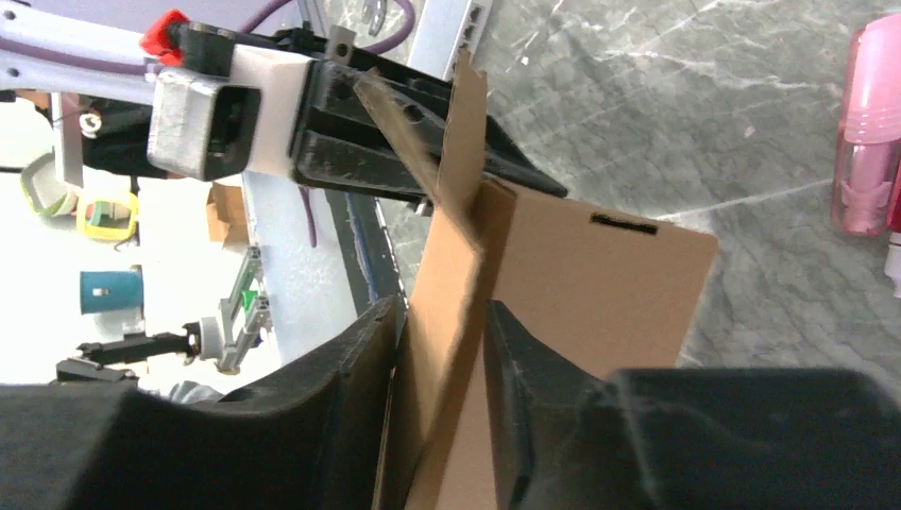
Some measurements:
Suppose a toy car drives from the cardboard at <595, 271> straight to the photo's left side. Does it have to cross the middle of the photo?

yes

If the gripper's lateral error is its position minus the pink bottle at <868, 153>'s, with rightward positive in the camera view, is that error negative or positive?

negative

